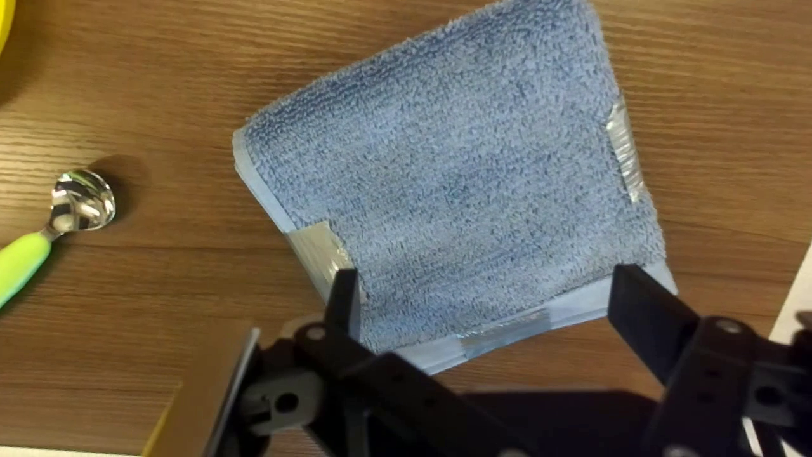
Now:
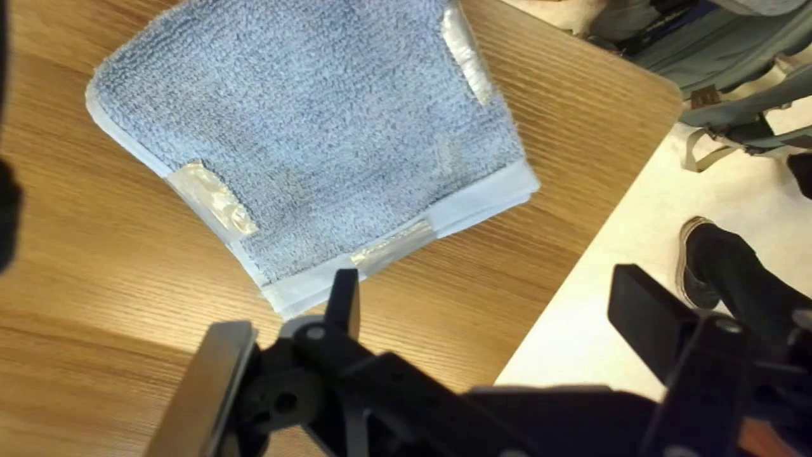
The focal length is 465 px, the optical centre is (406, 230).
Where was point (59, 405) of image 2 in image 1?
hidden
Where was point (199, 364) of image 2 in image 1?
on the gripper
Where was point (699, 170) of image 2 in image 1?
out of view
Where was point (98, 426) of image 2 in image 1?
hidden
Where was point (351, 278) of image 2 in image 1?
on the gripper
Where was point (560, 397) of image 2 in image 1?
on the gripper
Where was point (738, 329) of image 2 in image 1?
on the gripper
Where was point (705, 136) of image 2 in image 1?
out of view
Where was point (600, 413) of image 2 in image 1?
on the gripper
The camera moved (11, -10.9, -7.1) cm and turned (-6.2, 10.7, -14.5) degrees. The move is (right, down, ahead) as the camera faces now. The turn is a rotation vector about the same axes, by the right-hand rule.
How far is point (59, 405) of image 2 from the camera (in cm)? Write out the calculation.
Same point in image 1: hidden, so can't triangulate
Depth by eye ≈ 35.3 cm
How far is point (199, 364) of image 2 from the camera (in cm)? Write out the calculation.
Same point in image 1: it moves with the camera, so can't triangulate
Depth by eye ≈ 10.1 cm
